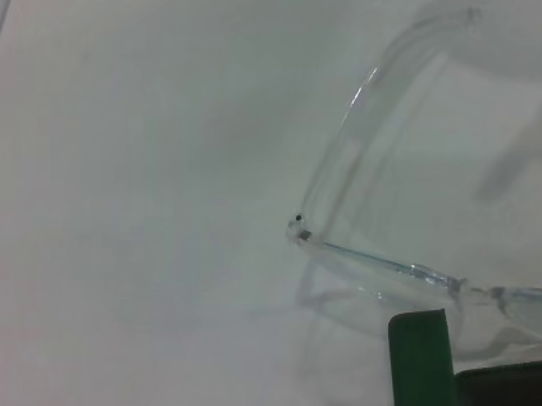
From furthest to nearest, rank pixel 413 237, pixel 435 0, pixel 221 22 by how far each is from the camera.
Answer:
pixel 221 22, pixel 435 0, pixel 413 237

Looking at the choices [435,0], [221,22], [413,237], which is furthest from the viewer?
[221,22]

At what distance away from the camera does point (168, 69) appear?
0.432 m

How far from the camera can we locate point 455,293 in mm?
301

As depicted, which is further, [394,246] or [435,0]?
[435,0]

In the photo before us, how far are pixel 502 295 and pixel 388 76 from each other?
0.400ft

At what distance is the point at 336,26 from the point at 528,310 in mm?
178

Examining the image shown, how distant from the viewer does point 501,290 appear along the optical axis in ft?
0.963

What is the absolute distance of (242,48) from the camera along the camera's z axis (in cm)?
41.4

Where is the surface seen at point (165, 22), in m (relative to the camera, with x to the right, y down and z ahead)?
(-0.061, -0.105, 0.452)

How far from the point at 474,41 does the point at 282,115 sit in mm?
96

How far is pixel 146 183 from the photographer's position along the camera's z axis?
0.399m

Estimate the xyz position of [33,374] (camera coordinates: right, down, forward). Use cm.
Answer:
(-11.1, 8.0, 37.1)

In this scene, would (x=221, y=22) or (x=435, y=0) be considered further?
(x=221, y=22)

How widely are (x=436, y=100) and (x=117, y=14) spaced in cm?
22.2

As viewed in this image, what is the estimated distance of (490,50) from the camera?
34.6 centimetres

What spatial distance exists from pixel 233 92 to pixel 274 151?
4.9 centimetres

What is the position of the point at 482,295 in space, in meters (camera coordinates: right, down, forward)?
(0.080, 0.035, 0.296)

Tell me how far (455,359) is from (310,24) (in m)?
0.193

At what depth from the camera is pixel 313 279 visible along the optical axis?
33.1 cm

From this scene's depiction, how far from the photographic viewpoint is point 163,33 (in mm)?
448

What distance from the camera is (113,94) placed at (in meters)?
0.442

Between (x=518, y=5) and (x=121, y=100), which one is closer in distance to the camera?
(x=518, y=5)
